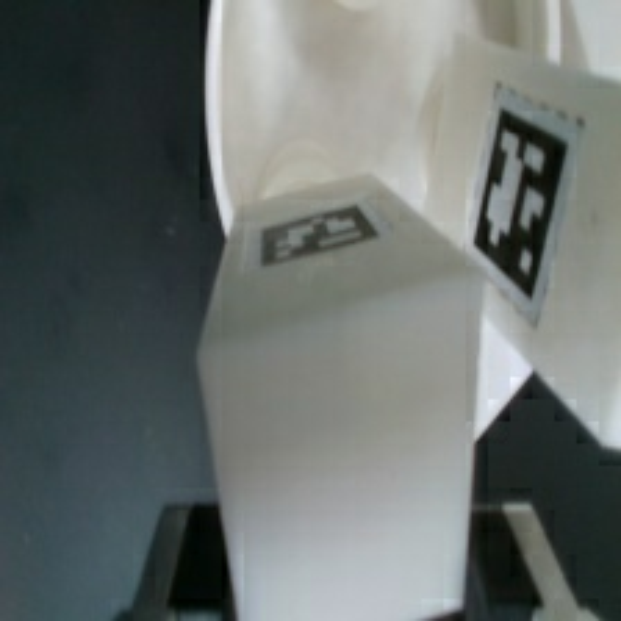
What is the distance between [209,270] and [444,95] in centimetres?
9.0

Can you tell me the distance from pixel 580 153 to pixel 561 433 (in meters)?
0.130

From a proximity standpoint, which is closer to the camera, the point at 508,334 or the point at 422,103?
the point at 508,334

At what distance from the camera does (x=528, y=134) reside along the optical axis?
0.096 m

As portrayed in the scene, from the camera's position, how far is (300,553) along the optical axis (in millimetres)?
77

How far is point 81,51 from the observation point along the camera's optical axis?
0.471 feet

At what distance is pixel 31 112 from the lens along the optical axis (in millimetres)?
146

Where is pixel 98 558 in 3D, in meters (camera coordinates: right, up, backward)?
(-0.091, -0.060, -0.184)

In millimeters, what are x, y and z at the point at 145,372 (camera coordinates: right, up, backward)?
(-65, -15, -169)

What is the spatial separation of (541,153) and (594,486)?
0.146m

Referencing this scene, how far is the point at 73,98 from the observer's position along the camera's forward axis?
0.146 meters

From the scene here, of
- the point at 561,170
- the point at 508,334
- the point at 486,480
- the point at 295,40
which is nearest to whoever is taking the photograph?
the point at 561,170

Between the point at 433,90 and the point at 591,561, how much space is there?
15.3cm

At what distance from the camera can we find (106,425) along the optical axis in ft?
0.565

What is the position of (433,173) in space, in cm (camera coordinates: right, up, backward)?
(3.6, 2.2, -13.2)

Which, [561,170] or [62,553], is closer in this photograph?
[561,170]

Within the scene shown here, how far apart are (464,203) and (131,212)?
0.112 m

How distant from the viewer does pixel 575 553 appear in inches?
8.07

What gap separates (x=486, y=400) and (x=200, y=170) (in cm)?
11.0

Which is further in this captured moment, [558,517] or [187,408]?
[558,517]

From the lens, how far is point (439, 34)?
145 mm

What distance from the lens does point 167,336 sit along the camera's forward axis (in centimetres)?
16.7

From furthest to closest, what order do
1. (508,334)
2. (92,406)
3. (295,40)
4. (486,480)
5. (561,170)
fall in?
(486,480) → (92,406) → (295,40) → (508,334) → (561,170)
